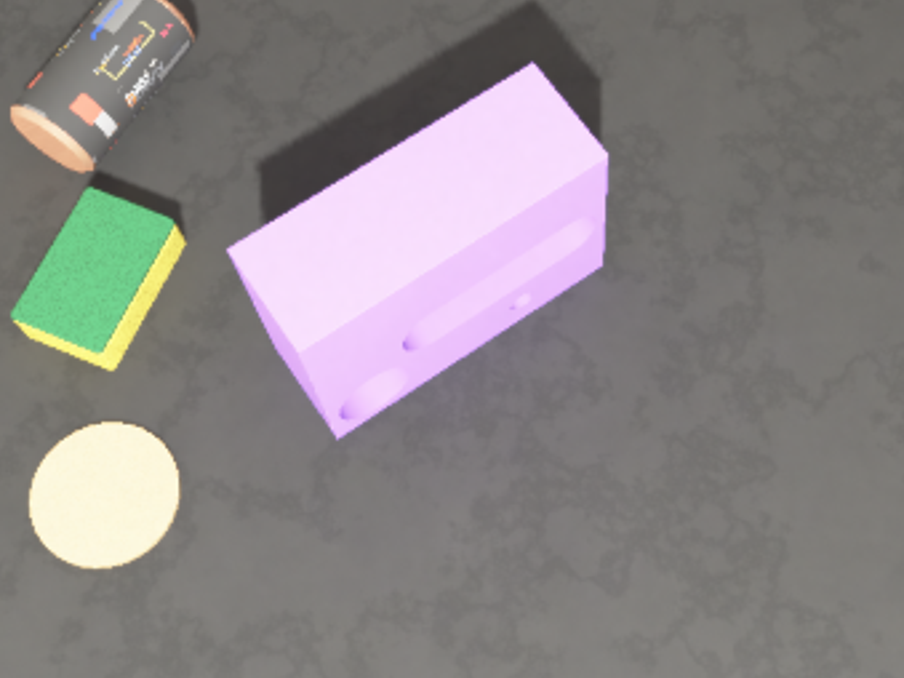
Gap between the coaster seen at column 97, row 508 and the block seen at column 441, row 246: 9.2 centimeters
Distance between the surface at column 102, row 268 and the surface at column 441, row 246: 26.3 centimeters
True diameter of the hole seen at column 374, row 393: 5.2 centimeters
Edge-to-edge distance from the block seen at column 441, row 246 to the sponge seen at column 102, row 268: 9.0 centimeters
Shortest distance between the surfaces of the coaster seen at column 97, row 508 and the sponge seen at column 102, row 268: 3.7 centimeters
